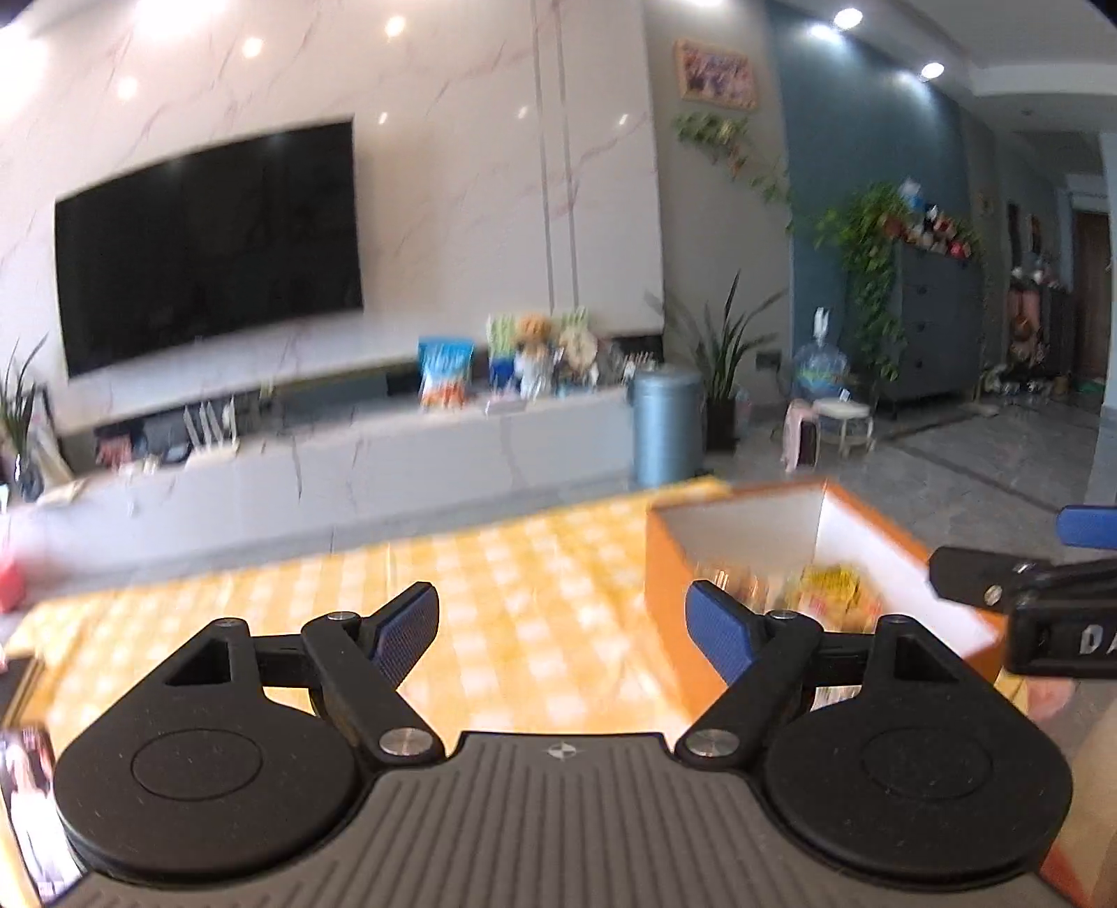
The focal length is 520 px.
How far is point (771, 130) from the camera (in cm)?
191.9
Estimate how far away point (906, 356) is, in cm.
222.2
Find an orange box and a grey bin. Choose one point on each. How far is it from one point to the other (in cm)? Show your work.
Orange box: at (781, 528), depth ~ 50.6 cm
Grey bin: at (664, 399), depth ~ 165.0 cm
Offset in the image plane ~ 30.0 cm
Depth offset = 165.0 - 50.6 = 114.4 cm
Straight-line distance = sqrt(offset in the image plane**2 + depth offset**2) = sqrt(30.0**2 + 114.4**2) = 118.3 cm
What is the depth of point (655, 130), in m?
1.78
